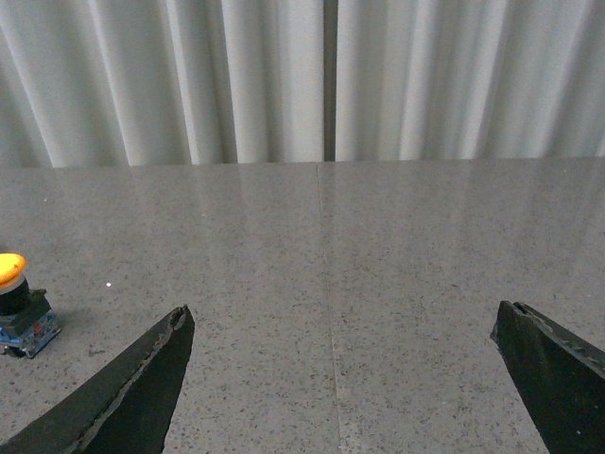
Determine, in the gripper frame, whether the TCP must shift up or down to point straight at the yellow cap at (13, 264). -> down
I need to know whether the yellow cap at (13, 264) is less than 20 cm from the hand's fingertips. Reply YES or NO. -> NO
